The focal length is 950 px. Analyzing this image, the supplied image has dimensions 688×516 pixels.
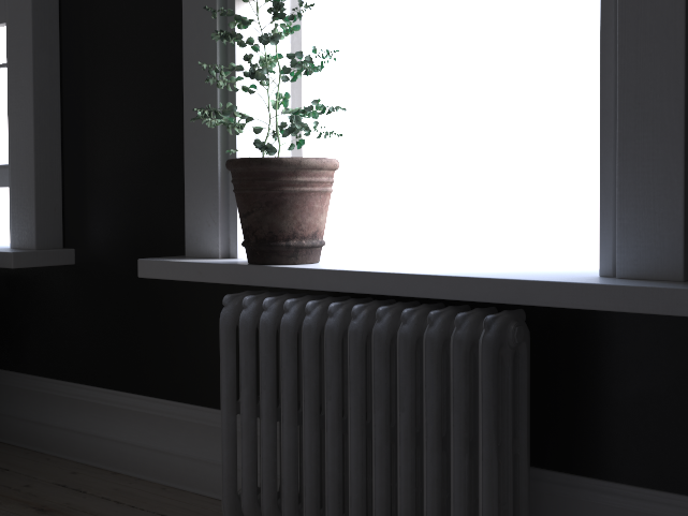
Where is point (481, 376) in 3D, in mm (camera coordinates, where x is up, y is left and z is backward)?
(-304, -355, -2450)

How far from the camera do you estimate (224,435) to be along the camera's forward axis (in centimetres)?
307

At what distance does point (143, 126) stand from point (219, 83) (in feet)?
2.51

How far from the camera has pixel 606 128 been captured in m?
2.49

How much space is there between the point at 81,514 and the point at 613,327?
79.4 inches

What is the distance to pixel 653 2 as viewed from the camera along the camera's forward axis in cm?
236

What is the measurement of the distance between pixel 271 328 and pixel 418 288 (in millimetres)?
526

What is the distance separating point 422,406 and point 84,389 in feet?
6.49

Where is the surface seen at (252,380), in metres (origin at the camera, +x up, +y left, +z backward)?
(-0.38, 0.29, -3.02)

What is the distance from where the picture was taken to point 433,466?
2.58m

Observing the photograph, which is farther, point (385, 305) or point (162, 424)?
point (162, 424)

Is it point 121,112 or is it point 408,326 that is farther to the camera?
point 121,112

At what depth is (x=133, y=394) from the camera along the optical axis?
13.0 feet

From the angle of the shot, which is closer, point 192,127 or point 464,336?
point 464,336

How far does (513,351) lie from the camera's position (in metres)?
2.53

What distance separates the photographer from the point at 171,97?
372 centimetres

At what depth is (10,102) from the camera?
416cm

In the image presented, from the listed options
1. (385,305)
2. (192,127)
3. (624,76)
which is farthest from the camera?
(192,127)

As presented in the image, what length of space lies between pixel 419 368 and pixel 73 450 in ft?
6.81

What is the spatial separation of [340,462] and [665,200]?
120 cm

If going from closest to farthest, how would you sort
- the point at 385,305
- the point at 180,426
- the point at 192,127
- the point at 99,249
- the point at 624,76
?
the point at 624,76 < the point at 385,305 < the point at 192,127 < the point at 180,426 < the point at 99,249

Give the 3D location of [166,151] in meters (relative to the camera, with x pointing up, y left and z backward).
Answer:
(0.42, 0.69, -3.76)

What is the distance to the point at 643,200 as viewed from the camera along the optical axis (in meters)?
2.41
